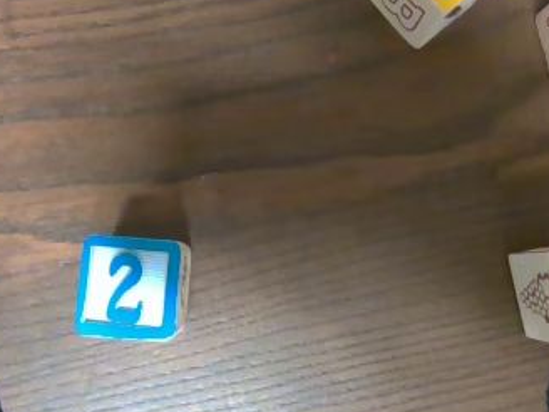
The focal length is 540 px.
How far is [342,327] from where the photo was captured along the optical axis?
194 mm

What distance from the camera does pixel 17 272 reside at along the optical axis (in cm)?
18.9

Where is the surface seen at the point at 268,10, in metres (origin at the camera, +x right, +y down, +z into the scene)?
(-0.002, -0.074, 0.208)

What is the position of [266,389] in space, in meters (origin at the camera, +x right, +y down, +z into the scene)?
(-0.003, 0.064, 0.189)

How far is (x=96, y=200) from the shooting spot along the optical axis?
194mm

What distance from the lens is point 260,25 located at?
0.207m

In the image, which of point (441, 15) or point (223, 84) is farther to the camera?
point (223, 84)

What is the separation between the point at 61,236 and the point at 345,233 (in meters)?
0.102

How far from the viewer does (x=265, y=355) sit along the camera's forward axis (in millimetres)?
191

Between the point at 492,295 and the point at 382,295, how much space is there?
0.041 meters

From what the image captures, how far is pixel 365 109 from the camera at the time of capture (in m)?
0.205

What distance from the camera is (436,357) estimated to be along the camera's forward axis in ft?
0.637

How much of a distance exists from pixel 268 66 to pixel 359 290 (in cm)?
8.9

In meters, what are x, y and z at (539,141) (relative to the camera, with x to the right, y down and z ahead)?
(0.101, -0.024, 0.208)

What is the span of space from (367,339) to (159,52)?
0.130 meters

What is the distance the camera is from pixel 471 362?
0.195 meters

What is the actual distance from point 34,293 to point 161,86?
87mm

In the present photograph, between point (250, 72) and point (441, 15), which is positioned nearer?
point (441, 15)

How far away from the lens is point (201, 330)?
0.190m

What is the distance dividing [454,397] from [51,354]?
5.64 inches
